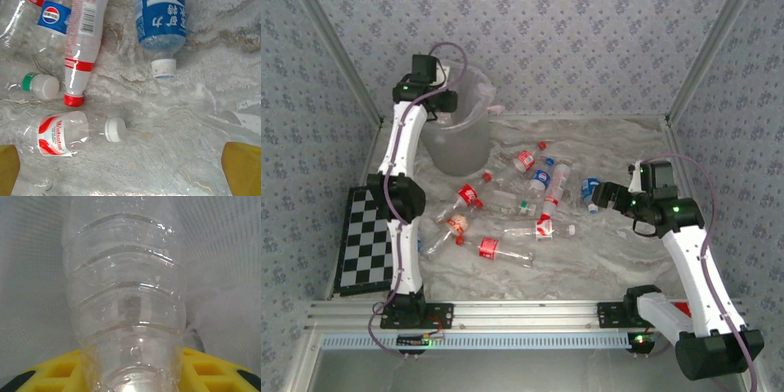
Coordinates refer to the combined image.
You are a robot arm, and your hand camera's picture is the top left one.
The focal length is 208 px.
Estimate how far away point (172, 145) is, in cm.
27.9
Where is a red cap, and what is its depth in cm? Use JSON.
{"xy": [73, 101], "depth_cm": 32.2}
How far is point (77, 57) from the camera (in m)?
0.30
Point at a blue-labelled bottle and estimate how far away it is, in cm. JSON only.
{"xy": [160, 14], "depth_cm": 24.5}
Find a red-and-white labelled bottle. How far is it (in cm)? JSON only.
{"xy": [62, 134], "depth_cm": 27.8}
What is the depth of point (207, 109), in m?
0.27
